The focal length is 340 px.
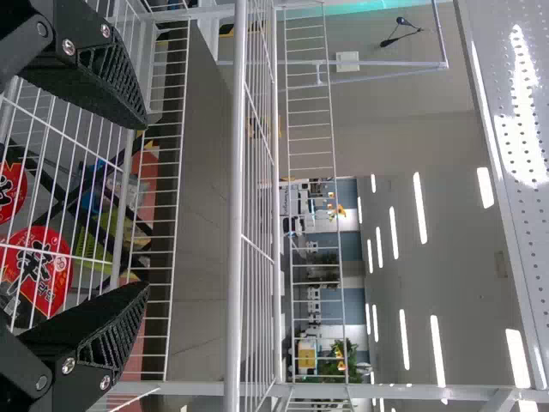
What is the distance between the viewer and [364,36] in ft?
5.914
